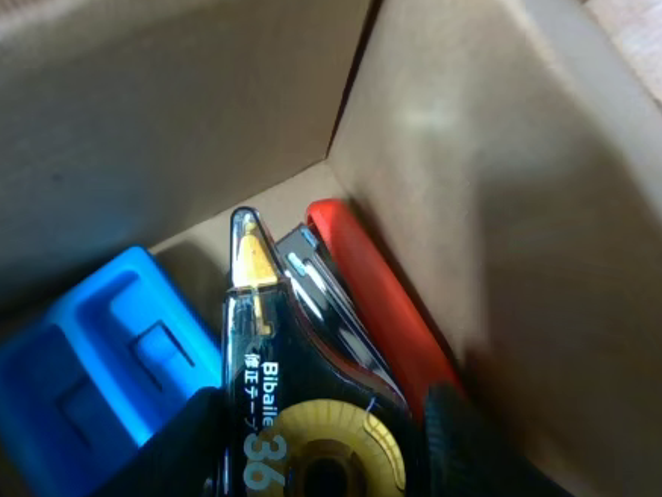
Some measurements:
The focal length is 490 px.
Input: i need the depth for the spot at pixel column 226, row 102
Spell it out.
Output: ninety-five millimetres
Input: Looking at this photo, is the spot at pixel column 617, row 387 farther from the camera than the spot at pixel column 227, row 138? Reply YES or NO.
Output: NO
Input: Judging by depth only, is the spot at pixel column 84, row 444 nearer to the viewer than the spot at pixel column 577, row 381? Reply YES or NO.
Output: NO
